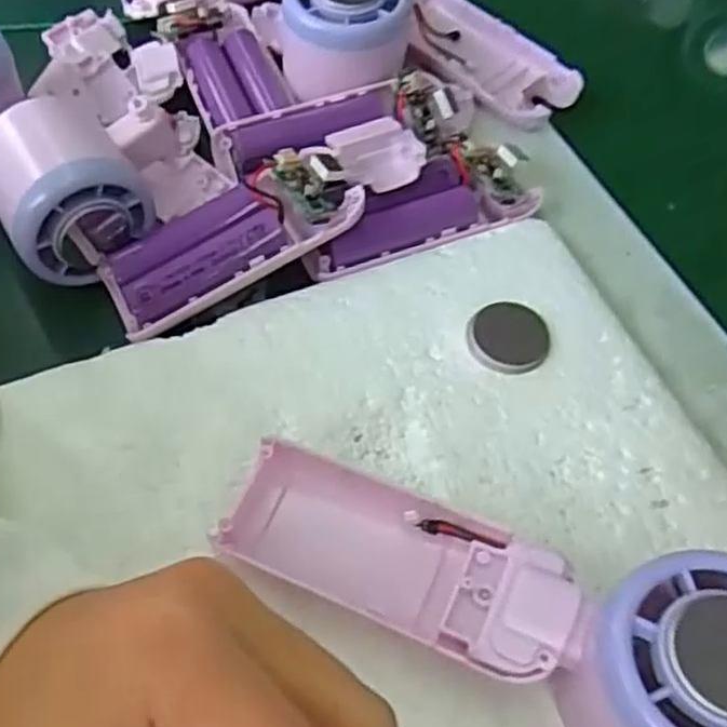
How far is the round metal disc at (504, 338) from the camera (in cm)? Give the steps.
Edges: (466, 338), (551, 338)
Real size ≈ 3.2 cm
Size in the image = 551 − 466 = 85 px
Focal length ≈ 820 px
Distance = focal length × real size ÷ size in the image = 820 × 3.2 ÷ 85 = 30.9 cm
